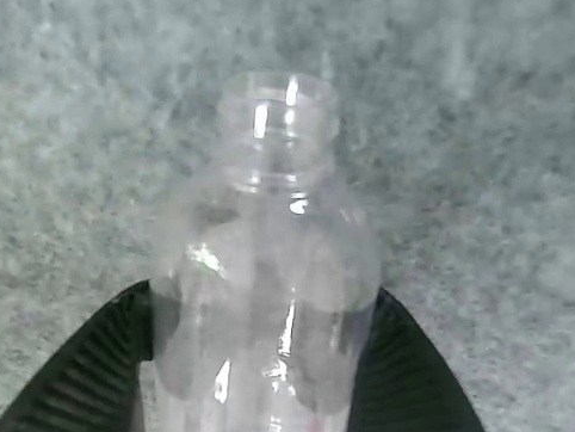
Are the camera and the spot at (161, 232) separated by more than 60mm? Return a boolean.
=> True
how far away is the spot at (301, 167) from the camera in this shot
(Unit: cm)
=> 10.0cm.
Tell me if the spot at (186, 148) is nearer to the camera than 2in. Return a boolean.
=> False
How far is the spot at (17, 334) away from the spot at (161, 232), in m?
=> 0.057m.
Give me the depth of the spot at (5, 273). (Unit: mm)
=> 130mm.
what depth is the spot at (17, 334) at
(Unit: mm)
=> 140mm.
